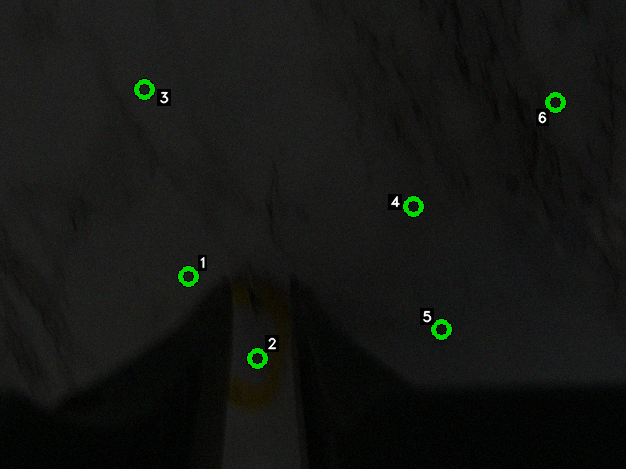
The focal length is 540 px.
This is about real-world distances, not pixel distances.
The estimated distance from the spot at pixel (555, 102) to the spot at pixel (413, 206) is forty-one millimetres.
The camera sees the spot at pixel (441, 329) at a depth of one hundred fifty-five millimetres.
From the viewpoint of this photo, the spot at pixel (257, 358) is one hundred seventy-eight millimetres away.
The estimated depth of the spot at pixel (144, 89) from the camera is one hundred fifty-one millimetres.
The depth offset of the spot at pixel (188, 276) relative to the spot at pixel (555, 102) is forty-eight millimetres.
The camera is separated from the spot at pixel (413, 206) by one hundred forty-three millimetres.
